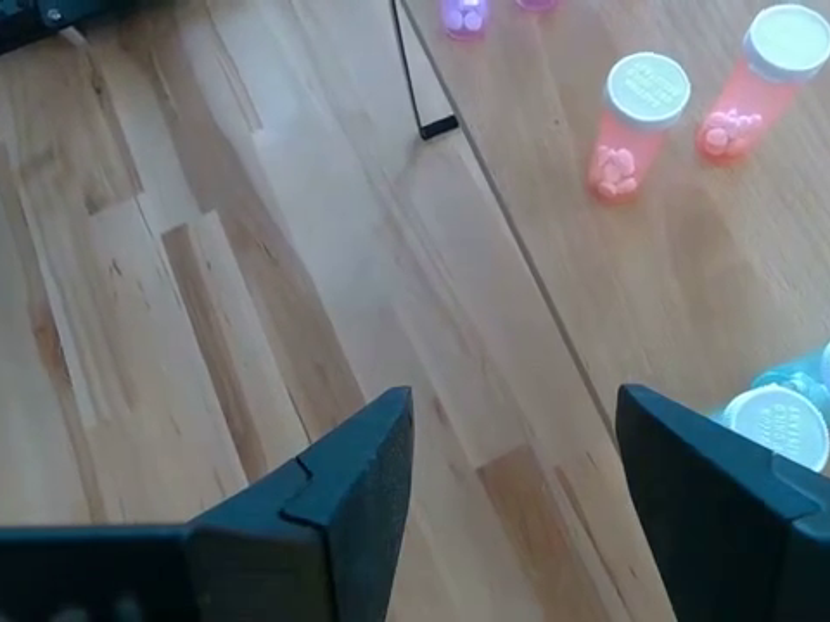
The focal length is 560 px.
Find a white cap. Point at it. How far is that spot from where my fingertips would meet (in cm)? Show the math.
Where the fingertips would meet: at (524, 407), depth ≈ 10.9 cm
White cap: at (645, 80), depth ≈ 18.9 cm
Forward = object depth - fingertip depth = 18.9 - 10.9 = 8.0 cm
Right of the fingertips ≈ 4.9 cm
Down from the fingertips ≈ -9.7 cm
Total distance = sqrt(forward^2 + right^2 + down^2) = sqrt(8.0^2 + 4.9^2 + (-9.7)^2) = 13.5 cm
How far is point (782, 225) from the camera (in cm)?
22.8
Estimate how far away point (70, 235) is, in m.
0.400
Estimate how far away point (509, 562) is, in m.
0.331
